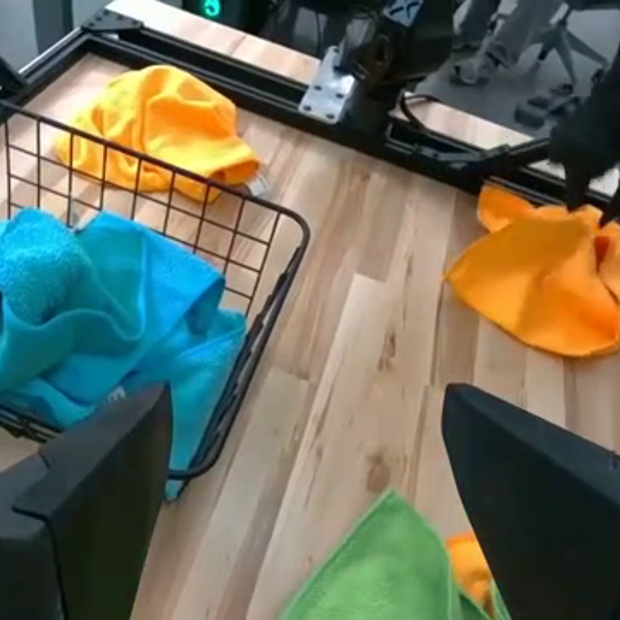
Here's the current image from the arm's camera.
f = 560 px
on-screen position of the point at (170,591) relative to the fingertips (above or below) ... below
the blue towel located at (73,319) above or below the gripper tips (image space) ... above
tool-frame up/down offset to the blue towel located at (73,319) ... 2.6 in down
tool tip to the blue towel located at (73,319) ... 10.6 in
